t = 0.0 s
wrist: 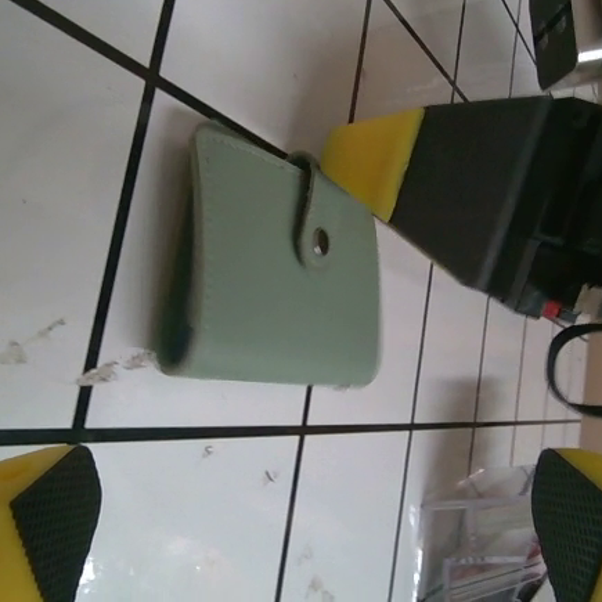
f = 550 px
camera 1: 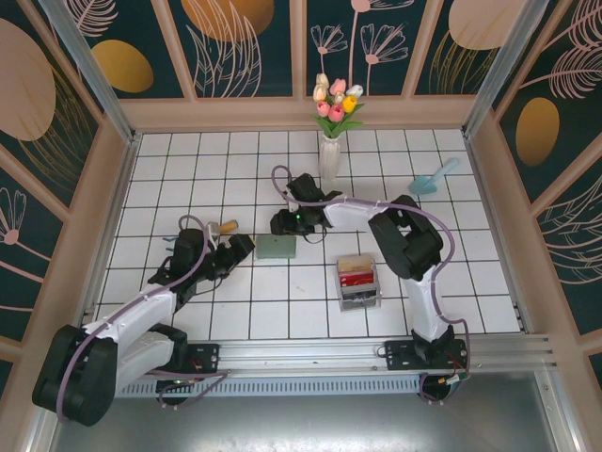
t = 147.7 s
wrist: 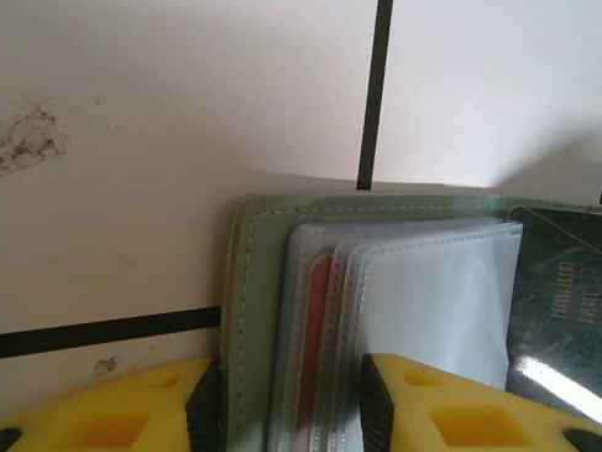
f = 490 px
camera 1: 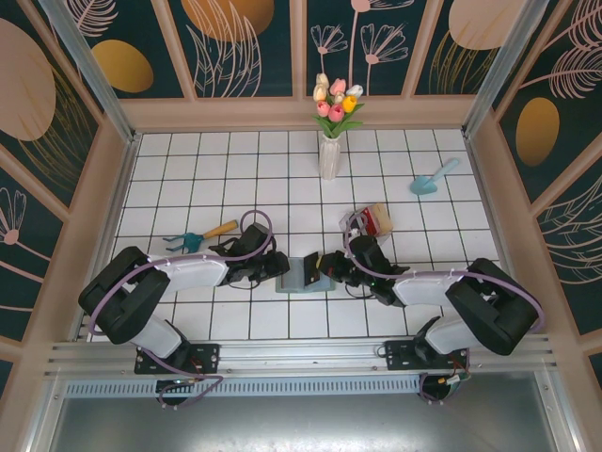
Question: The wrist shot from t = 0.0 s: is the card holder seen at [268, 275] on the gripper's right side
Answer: No

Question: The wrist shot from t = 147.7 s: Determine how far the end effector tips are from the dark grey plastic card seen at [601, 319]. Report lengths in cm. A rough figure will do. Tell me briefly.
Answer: Close to 7 cm.

